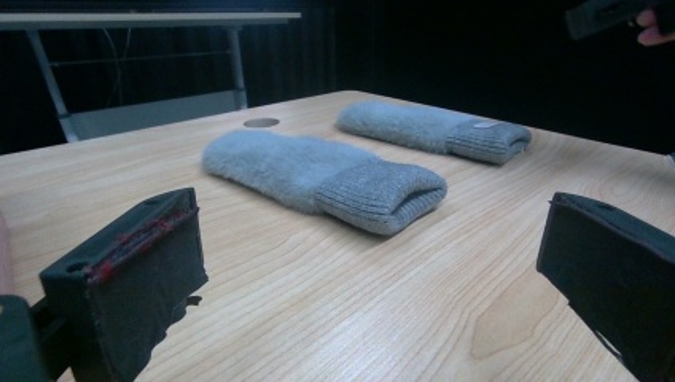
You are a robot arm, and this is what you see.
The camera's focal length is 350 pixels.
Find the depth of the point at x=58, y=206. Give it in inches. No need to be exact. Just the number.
11

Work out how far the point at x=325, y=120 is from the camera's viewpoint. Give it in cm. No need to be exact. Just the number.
49

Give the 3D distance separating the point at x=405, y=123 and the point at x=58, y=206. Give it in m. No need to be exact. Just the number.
0.33

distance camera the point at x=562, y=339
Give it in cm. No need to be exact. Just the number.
16

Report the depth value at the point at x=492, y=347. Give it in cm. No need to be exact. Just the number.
15

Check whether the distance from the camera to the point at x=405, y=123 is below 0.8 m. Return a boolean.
True

